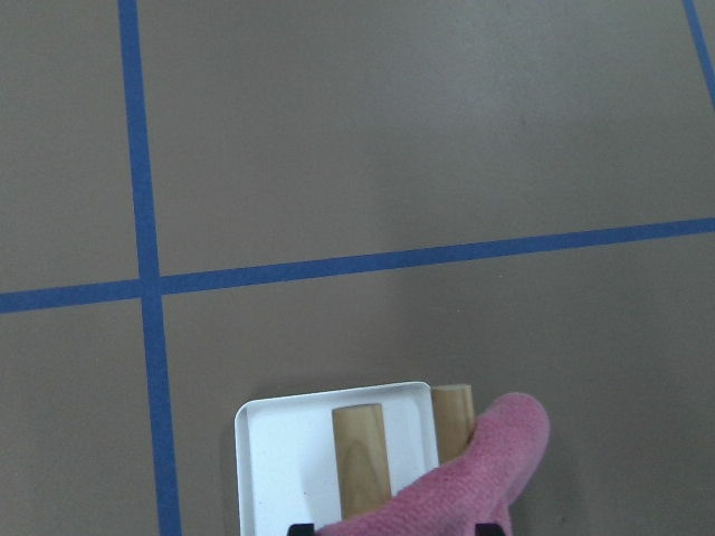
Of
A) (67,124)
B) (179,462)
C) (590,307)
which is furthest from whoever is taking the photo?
(590,307)

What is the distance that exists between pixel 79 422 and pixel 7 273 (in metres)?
0.083

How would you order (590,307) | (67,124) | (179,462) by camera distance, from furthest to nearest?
(590,307), (67,124), (179,462)

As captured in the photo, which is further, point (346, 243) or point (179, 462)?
point (346, 243)

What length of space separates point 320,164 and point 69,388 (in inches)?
6.96

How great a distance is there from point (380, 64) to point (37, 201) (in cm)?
21.2

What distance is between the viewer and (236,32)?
1.020ft

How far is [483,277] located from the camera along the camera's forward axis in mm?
313

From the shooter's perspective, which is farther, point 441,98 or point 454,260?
point 441,98

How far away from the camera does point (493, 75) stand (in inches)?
13.53

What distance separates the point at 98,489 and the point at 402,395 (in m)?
0.157

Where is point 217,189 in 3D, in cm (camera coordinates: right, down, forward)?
(-7.8, -4.6, 29.0)

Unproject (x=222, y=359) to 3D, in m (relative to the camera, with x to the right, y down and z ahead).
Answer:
(-0.071, 0.046, 0.273)

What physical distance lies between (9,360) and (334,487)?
0.566 feet

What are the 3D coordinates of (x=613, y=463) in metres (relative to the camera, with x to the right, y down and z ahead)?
(0.152, 0.114, 0.307)

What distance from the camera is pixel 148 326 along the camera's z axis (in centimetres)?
26.8

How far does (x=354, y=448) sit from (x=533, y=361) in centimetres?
16.8

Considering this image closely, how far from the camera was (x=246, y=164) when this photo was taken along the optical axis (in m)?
0.296

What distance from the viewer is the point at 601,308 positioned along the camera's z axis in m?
0.326

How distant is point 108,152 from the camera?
0.281 m

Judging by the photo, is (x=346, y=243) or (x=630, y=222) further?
(x=630, y=222)

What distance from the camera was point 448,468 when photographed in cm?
17.4

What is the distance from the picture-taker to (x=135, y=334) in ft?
0.873
